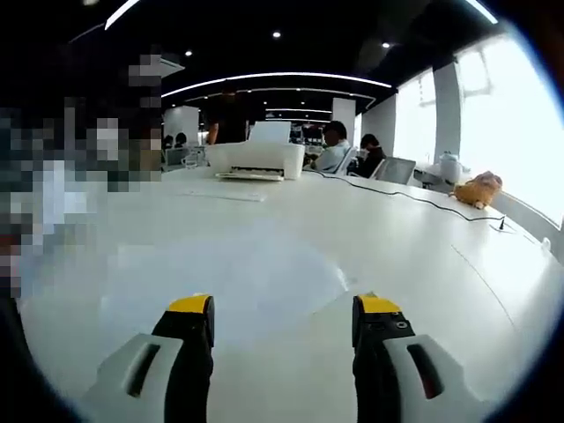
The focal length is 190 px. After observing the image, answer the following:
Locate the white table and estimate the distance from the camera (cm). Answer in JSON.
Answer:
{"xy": [422, 265], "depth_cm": 21.7}

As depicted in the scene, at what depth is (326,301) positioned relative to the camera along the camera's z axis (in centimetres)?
17.1

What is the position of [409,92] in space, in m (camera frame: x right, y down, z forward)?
(2.601, -2.517, 2.509)

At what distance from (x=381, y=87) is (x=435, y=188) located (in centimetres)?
324.7

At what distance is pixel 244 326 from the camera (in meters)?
0.14

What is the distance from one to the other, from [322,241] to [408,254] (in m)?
0.15

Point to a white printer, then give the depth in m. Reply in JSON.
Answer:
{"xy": [256, 159], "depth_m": 0.762}

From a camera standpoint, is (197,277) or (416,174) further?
(416,174)

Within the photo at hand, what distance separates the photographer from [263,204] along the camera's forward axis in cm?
45.3

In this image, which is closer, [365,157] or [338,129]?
[338,129]

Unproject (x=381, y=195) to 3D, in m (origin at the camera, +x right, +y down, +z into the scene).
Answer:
(0.362, -0.072, 0.612)

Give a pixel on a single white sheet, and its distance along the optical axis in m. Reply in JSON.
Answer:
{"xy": [229, 278], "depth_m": 0.200}

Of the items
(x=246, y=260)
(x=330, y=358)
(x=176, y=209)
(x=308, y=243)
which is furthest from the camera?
(x=176, y=209)

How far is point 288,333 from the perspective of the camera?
0.443ft

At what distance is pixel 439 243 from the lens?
276mm

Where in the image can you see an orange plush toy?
(479,188)

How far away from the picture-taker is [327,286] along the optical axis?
7.56 inches

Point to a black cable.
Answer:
(394,193)

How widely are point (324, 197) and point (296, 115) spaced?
18.615 ft

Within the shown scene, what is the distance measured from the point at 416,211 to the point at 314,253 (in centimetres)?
41.7

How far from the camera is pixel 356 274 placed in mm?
211

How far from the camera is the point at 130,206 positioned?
0.40 metres
